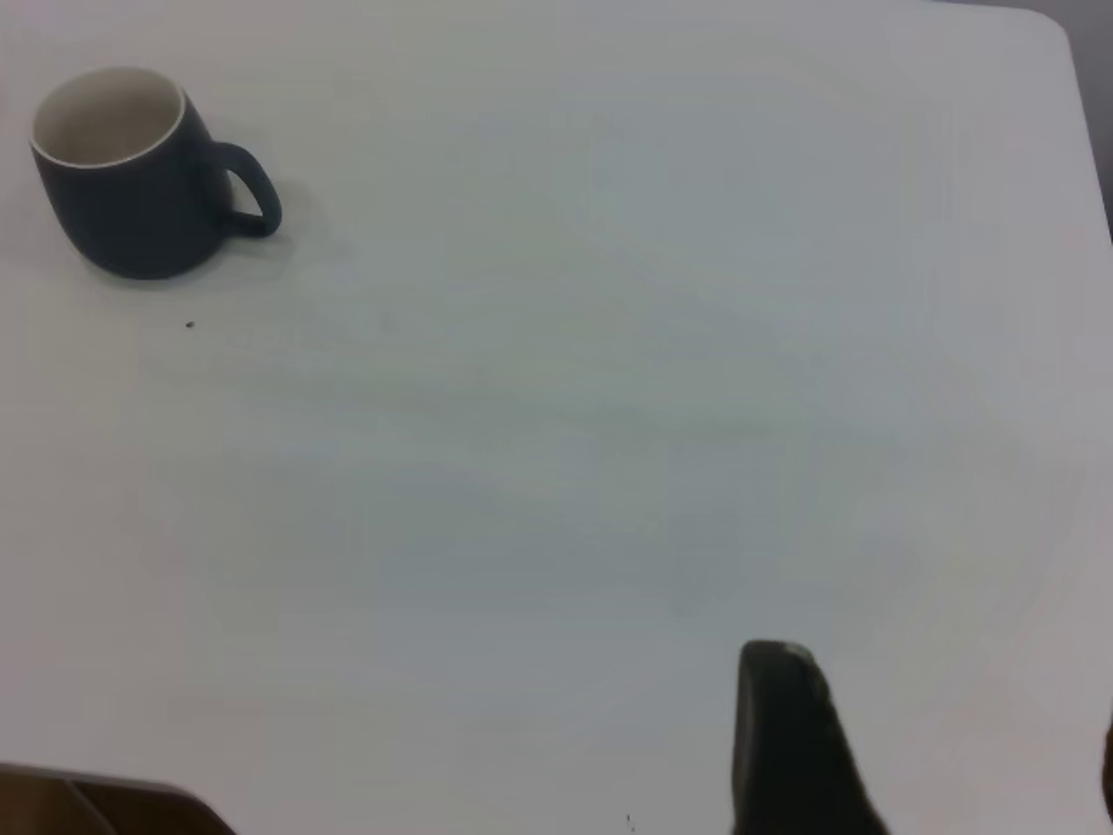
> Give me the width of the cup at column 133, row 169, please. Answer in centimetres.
~8.8 cm
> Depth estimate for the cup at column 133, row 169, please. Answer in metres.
~0.539 m
